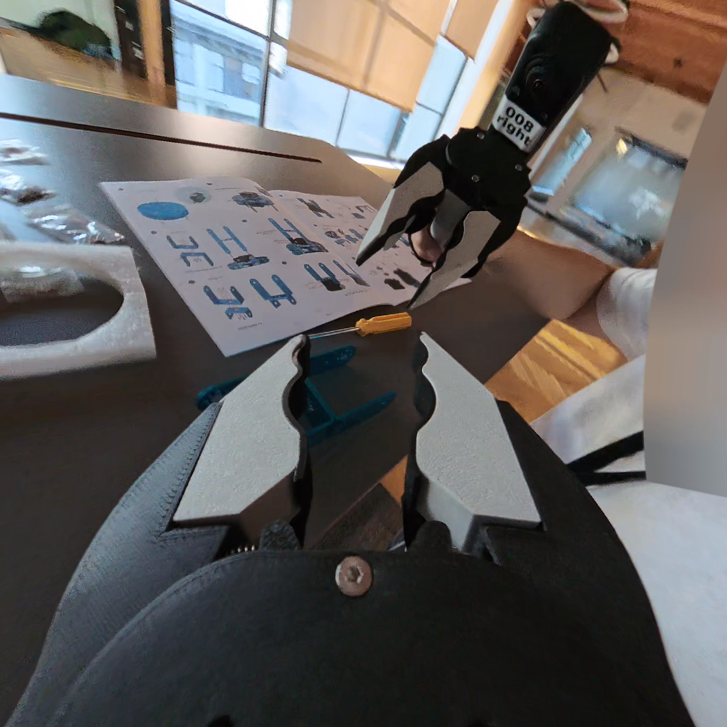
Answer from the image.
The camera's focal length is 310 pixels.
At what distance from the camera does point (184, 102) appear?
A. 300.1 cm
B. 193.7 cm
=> A
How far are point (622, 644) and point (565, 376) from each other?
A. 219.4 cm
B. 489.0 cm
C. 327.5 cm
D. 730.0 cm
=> C
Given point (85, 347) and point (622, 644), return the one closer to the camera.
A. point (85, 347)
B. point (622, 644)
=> B
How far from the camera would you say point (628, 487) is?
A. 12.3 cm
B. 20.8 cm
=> B
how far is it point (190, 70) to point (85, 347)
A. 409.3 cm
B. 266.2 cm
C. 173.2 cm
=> A
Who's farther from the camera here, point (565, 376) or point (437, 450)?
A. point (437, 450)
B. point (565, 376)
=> B
